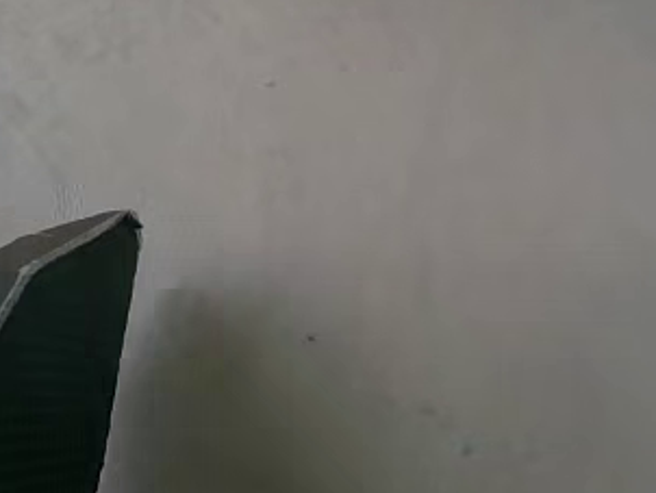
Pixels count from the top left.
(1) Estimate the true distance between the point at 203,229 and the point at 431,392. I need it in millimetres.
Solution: Approximately 38 mm.
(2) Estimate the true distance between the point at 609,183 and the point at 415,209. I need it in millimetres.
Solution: Approximately 32 mm.
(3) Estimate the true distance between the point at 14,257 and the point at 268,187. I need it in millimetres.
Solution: Approximately 49 mm.
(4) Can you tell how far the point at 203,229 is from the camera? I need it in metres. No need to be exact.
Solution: Approximately 0.12 m.
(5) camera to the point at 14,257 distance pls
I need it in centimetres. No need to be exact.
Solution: Approximately 8 cm.
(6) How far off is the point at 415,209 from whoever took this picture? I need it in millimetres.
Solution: Approximately 125 mm.
